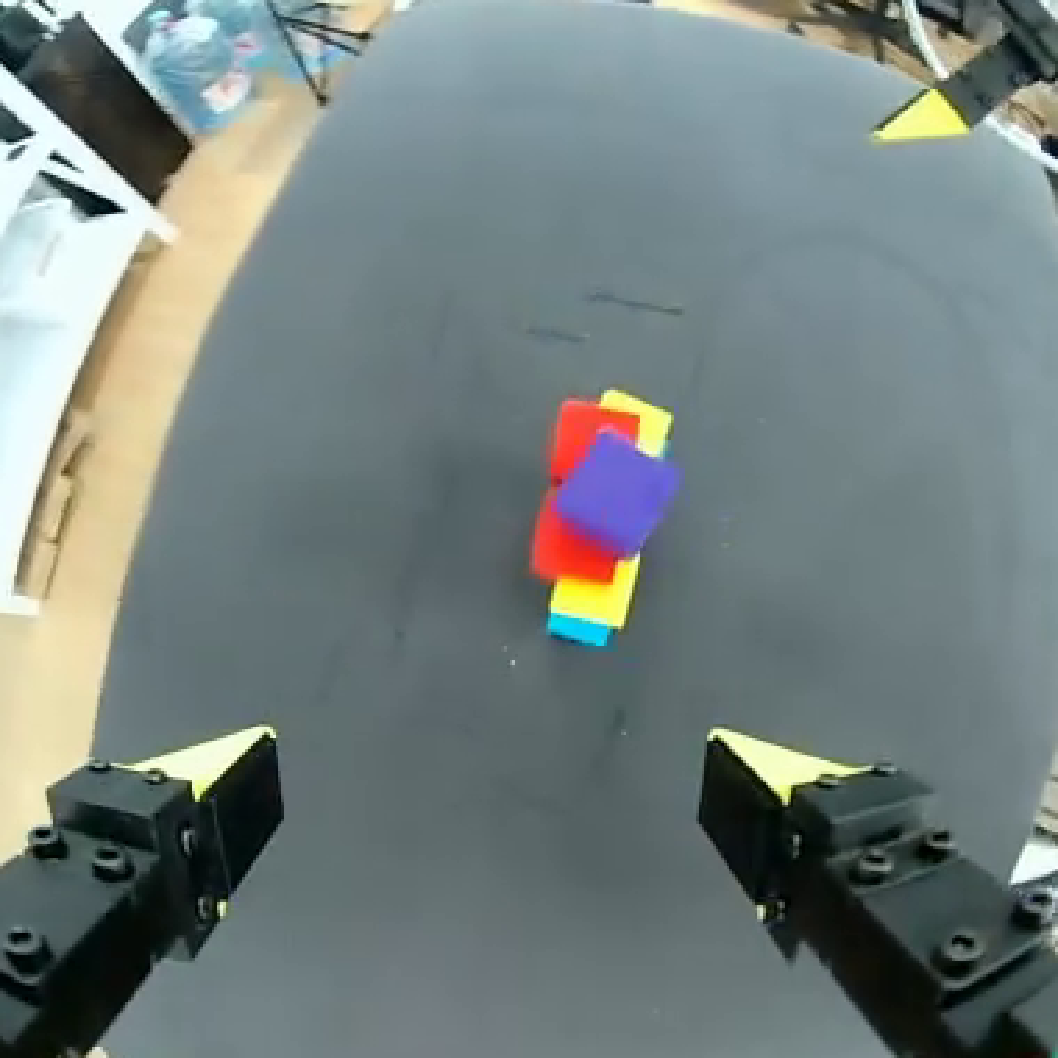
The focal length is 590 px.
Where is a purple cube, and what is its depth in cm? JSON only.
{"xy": [613, 499], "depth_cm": 18.9}
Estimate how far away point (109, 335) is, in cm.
136.0
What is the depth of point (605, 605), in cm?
22.8
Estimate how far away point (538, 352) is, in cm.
34.5
